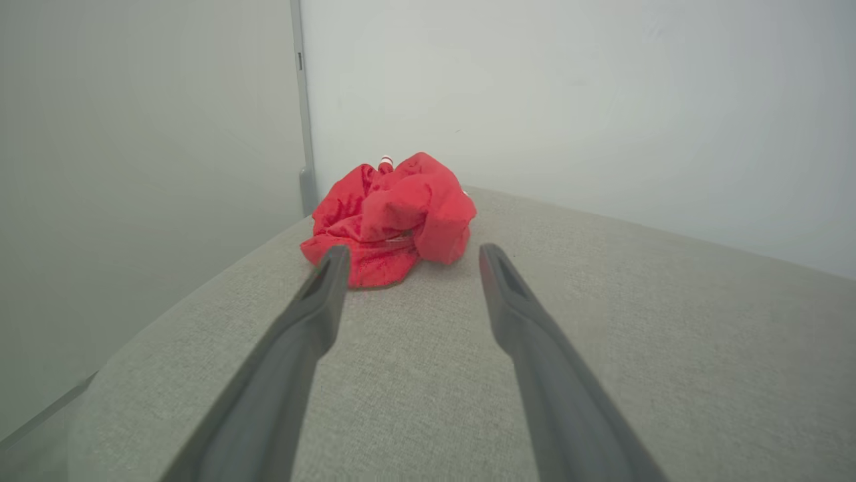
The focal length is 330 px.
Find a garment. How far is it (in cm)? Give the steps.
Pixel: (390, 217)
Opposite edges: (301, 251), (466, 193)
Span in pixels = sqrt((466 - 301)**2 + (251 - 193)**2) = 175 px
Actual span ~ 15.9 cm
Distance from the camera = focal length * actual span / span in pixels = 330 * 15.9 / 175 = 30.0 cm
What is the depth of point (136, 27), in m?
0.46
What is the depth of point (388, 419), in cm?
20.7
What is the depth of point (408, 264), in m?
0.31
